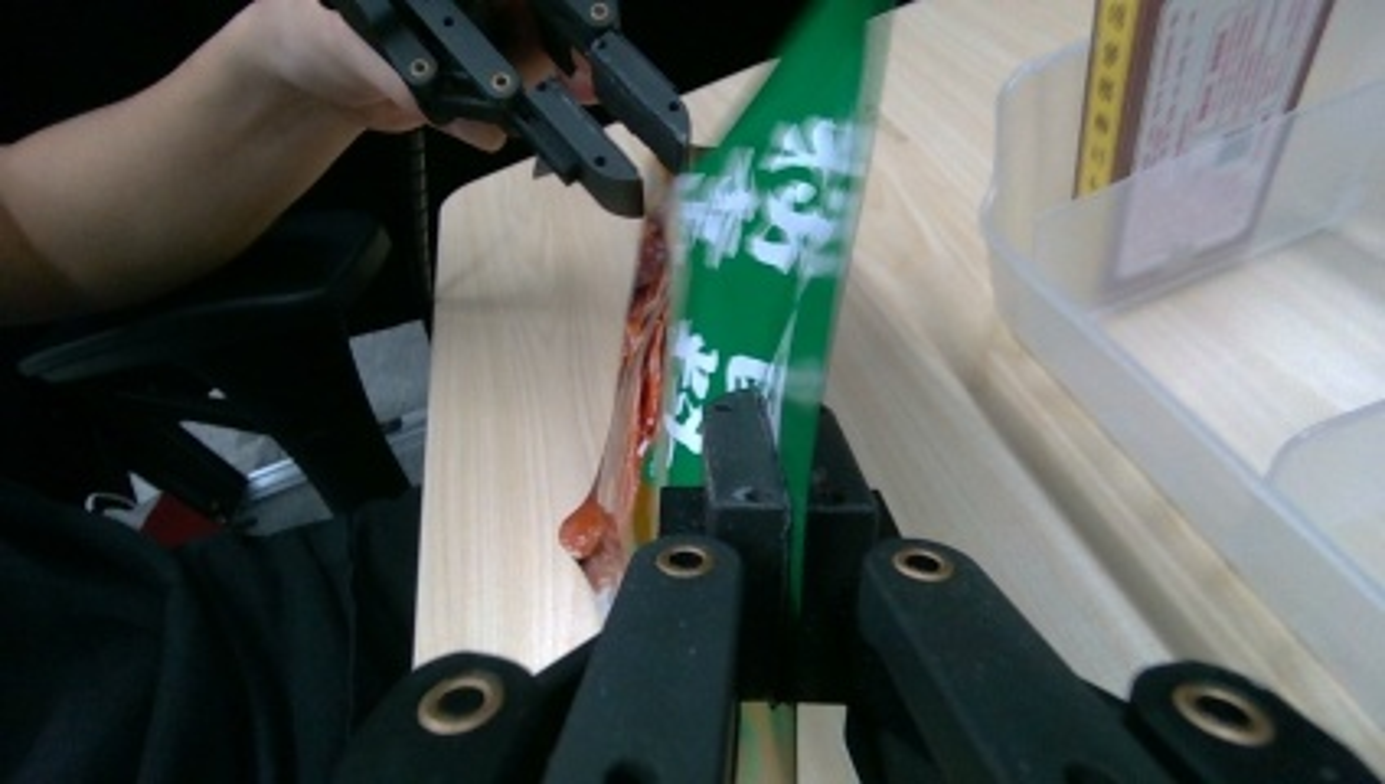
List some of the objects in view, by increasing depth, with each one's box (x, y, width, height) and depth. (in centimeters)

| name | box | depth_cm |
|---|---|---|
| clear plastic bin | [983, 46, 402, 676] | 24.6 |
| black office chair | [20, 212, 388, 307] | 42.4 |

